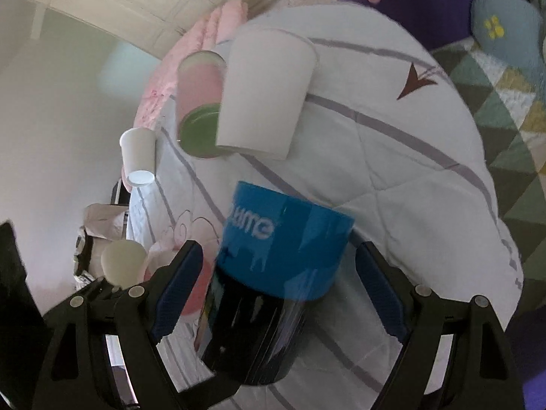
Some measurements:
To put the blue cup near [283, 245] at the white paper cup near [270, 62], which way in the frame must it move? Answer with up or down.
up
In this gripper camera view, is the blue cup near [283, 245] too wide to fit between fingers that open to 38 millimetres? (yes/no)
Yes
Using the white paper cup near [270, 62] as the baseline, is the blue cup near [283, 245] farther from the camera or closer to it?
closer
